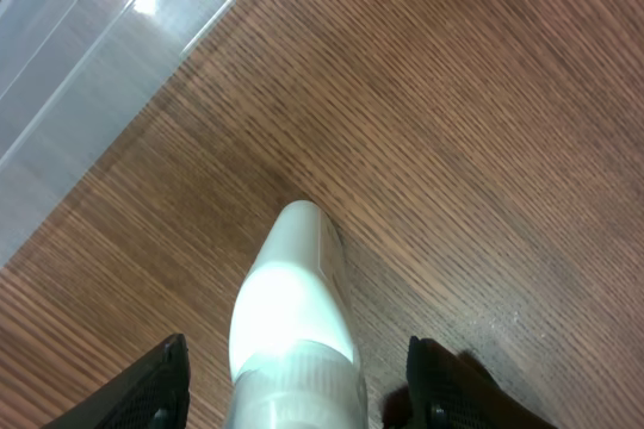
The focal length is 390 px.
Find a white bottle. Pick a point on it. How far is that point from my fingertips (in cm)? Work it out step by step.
Where the fingertips would meet: pixel (308, 355), depth ≈ 9.5 cm
White bottle: pixel (292, 349), depth ≈ 8.5 cm
Ahead = object depth - fingertip depth = 8.5 - 9.5 = -1.0 cm
Right of the fingertips ≈ -0.3 cm
Down from the fingertips ≈ -0.5 cm
Distance = √(ahead² + right² + down²) = √((-1.0)² + (-0.3)² + (-0.5)²) = 1.2 cm
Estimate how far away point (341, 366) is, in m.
0.08
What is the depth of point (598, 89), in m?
0.17
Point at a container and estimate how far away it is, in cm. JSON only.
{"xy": [59, 66], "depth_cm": 16.8}
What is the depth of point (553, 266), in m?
0.18
